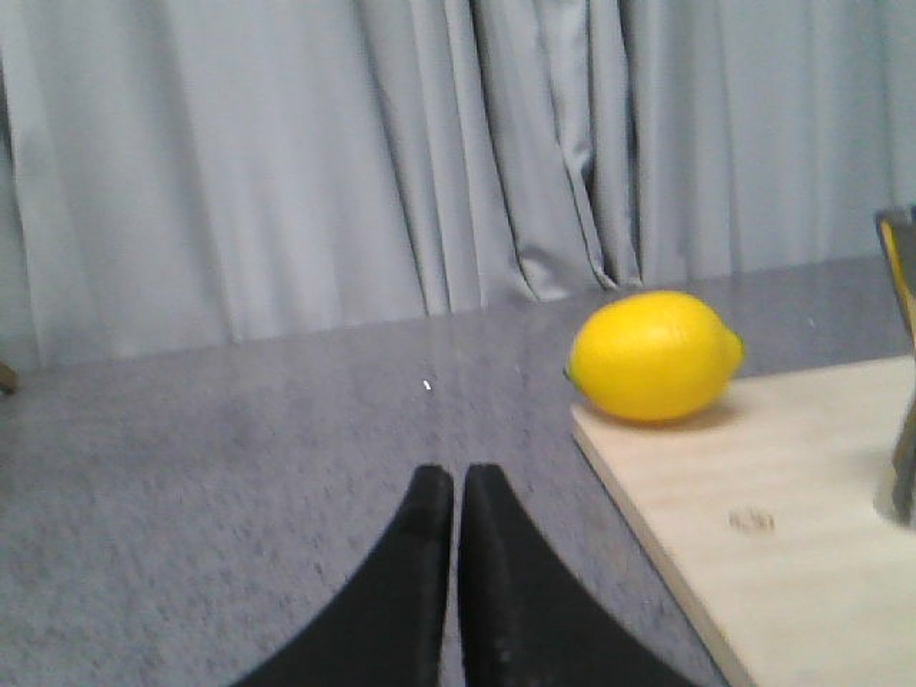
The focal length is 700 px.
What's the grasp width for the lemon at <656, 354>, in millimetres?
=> 76 millimetres, roughly.
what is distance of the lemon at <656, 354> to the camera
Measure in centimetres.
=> I'd say 35.2 centimetres.
